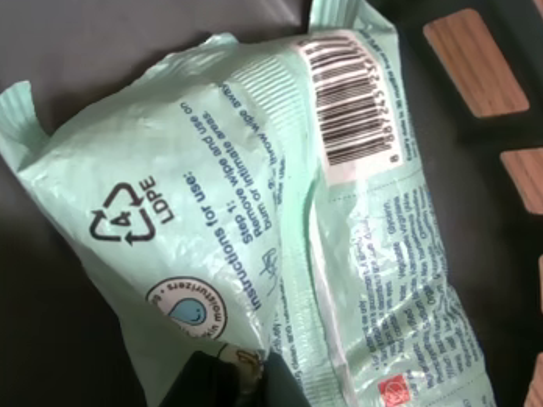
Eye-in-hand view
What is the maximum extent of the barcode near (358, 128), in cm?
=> 2.7 centimeters
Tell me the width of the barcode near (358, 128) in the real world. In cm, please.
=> 1.4 centimeters
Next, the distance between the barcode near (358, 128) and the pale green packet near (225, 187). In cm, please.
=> 3.1 centimeters
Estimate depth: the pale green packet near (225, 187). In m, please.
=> 0.082 meters
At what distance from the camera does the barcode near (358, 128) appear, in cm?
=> 9.6 centimeters
